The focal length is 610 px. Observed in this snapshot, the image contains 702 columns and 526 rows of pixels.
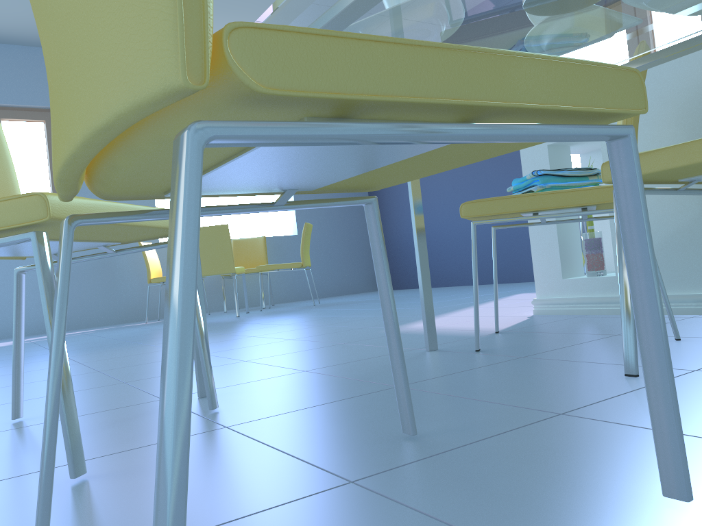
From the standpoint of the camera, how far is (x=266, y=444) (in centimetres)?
87

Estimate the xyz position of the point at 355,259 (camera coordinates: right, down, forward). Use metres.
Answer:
(0.05, -0.04, 6.93)

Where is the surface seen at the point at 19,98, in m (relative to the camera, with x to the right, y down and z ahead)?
(-2.85, -1.42, 5.22)

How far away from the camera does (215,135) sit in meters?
0.31

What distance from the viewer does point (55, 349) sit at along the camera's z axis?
567 mm

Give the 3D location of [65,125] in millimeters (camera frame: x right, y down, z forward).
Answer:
(-207, -100, 442)

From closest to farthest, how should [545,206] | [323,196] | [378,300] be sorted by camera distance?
[545,206] < [378,300] < [323,196]

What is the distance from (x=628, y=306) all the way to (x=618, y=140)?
61 cm

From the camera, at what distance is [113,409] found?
1267 mm

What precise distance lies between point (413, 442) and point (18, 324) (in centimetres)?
89

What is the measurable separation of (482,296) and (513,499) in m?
3.37

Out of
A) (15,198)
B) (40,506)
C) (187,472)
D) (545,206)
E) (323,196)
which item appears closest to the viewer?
(187,472)

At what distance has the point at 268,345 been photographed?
2.23 meters

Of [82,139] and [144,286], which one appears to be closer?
[82,139]

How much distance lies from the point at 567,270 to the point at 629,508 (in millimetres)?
1792

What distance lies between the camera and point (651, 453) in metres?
0.66

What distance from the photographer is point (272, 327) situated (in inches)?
124

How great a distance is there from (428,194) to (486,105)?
5836 millimetres

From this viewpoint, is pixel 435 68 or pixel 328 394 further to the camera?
pixel 328 394

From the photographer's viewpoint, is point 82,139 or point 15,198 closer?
point 82,139

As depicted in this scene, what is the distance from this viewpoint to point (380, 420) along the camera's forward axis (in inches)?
36.7

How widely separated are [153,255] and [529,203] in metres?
4.45

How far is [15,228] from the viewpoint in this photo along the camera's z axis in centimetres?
81
